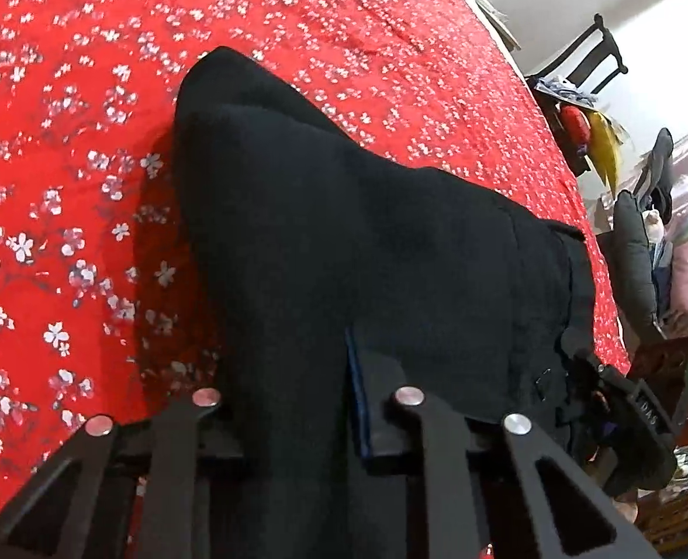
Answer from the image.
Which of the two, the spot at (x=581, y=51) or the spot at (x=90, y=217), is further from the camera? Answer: Between the spot at (x=90, y=217) and the spot at (x=581, y=51), the one that lies farther from the camera is the spot at (x=581, y=51).
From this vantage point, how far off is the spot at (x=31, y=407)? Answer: The camera's distance to the spot at (x=31, y=407) comes out to 8.5 centimetres.
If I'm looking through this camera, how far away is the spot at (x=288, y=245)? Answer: The depth of the spot at (x=288, y=245) is 11.2 centimetres.
